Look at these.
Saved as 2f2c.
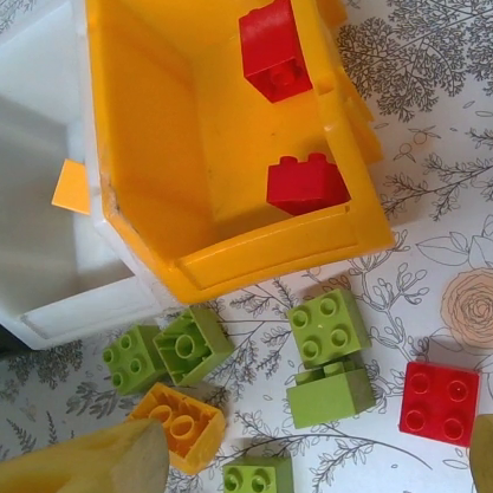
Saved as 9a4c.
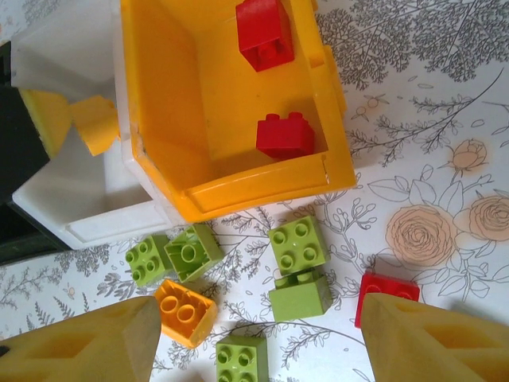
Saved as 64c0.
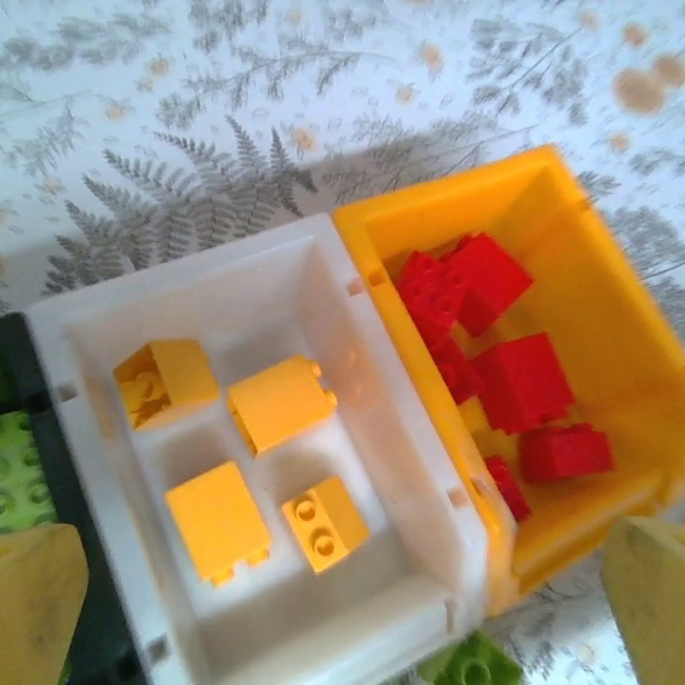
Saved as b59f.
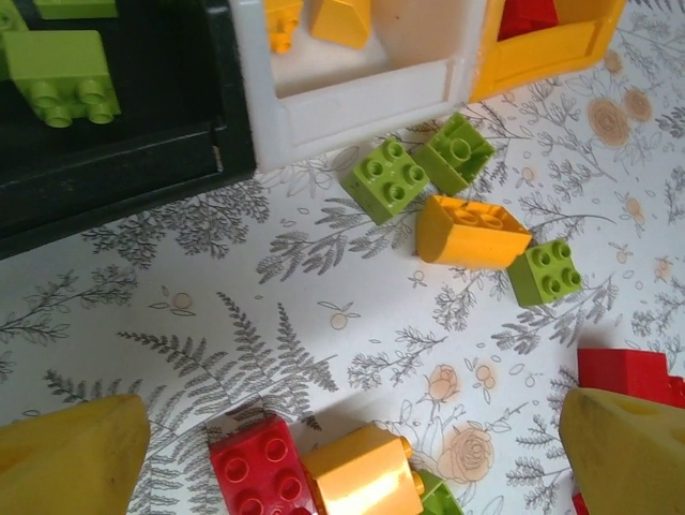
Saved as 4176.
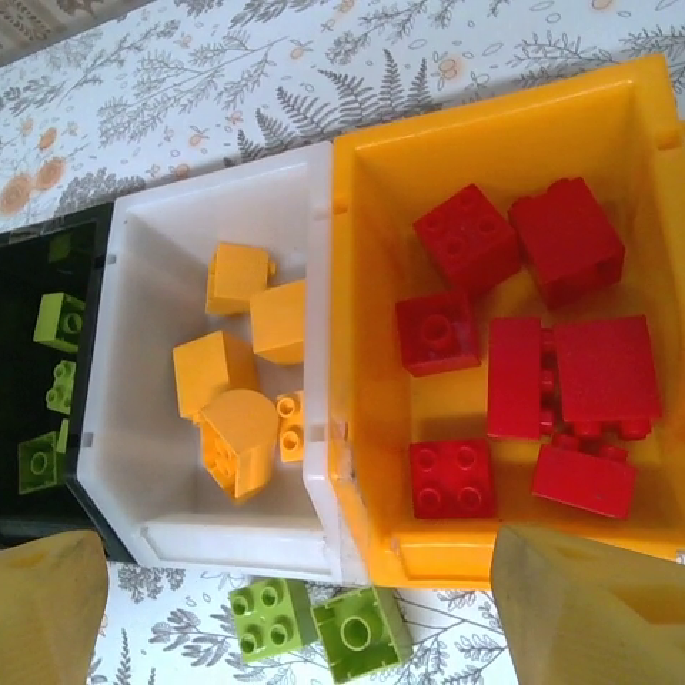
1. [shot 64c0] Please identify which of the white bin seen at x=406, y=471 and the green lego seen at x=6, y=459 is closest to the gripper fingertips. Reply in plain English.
It would be the white bin.
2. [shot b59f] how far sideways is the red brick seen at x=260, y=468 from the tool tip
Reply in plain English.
For the red brick seen at x=260, y=468: 0.036 metres left.
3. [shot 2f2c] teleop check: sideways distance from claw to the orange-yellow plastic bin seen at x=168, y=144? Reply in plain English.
0.081 metres left or so.
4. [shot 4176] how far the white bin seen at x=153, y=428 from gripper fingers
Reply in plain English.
approx 0.200 metres
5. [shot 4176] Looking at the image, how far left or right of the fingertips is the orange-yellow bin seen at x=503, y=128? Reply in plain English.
My estimate is 0.080 metres right.
